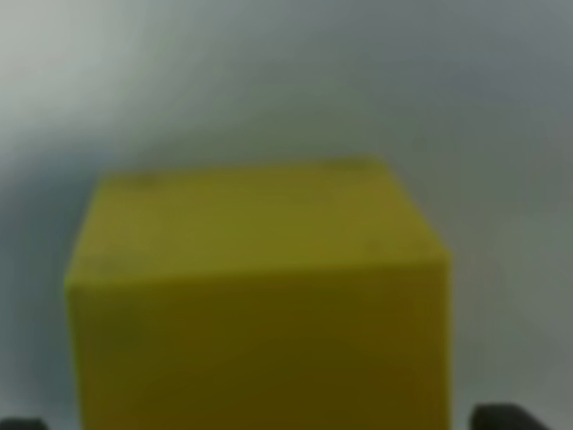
### Any idea how far the spot at pixel 142,61 is from the spot at pixel 553,65? Answer in mm. A rough figure will do.
56 millimetres

### which one closer to camera, the spot at pixel 322,138 or the spot at pixel 185,379?
the spot at pixel 185,379

### How far into the scene is the yellow block located at 258,351, counting from the camera? Answer in mm. A rough figure will do.
99 millimetres

